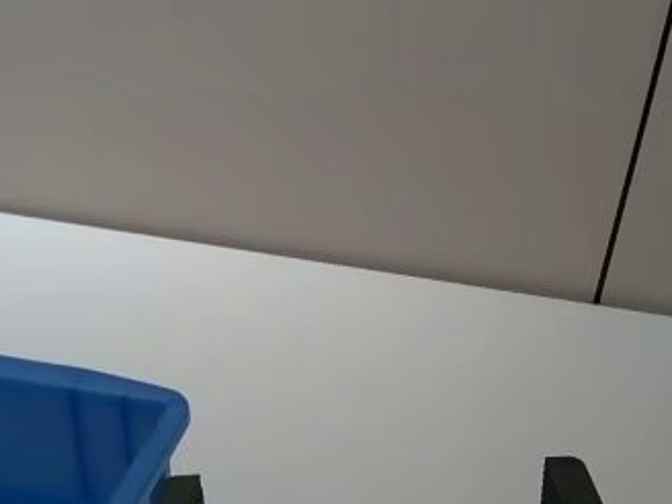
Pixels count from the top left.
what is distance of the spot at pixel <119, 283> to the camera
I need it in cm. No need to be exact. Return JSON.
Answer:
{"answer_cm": 54}
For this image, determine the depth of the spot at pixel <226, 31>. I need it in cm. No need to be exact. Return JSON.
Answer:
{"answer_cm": 53}
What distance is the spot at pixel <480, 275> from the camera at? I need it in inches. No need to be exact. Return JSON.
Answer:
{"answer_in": 22}
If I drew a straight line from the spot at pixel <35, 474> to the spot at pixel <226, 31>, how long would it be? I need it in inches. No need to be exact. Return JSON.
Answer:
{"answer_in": 12}
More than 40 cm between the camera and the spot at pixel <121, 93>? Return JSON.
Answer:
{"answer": true}
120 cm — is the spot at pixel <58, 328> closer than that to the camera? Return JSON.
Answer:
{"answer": true}
